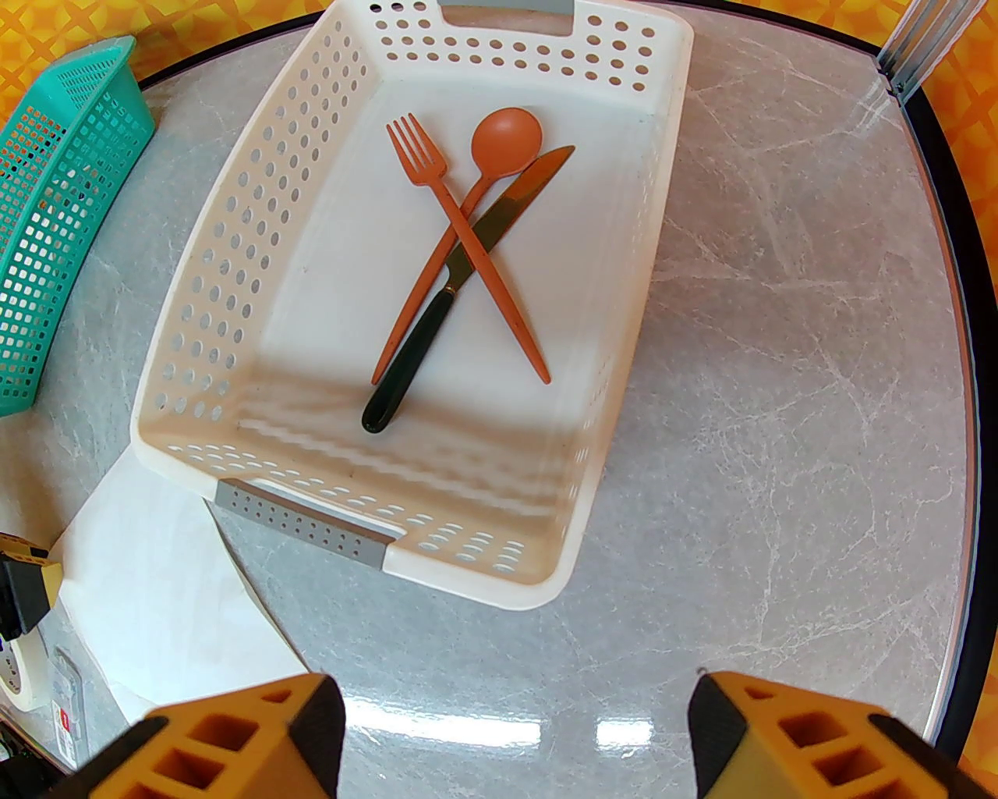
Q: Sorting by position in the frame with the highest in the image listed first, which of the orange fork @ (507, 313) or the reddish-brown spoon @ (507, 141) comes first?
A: the reddish-brown spoon
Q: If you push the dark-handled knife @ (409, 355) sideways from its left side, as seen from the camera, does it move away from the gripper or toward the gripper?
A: toward the gripper
